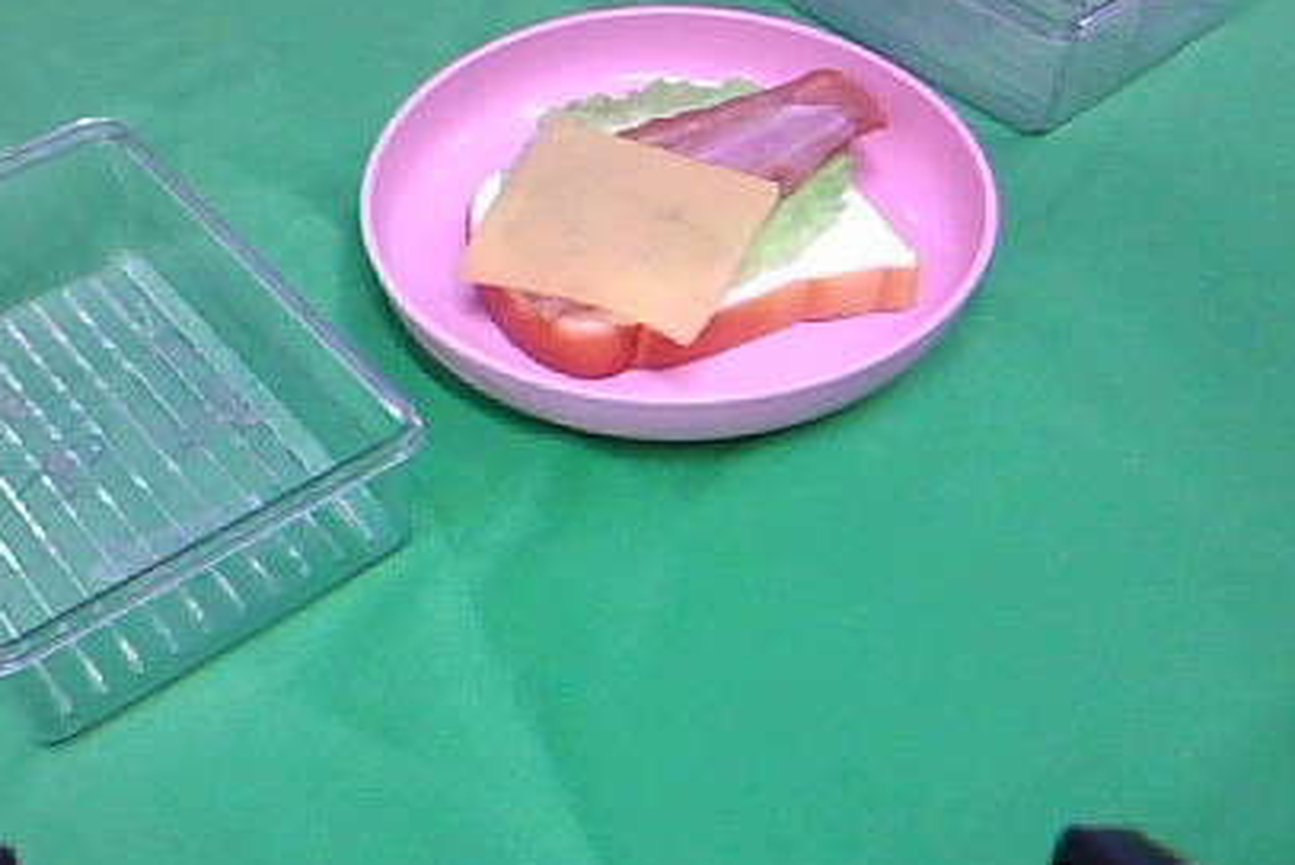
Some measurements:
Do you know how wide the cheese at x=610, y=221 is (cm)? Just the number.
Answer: 8.4
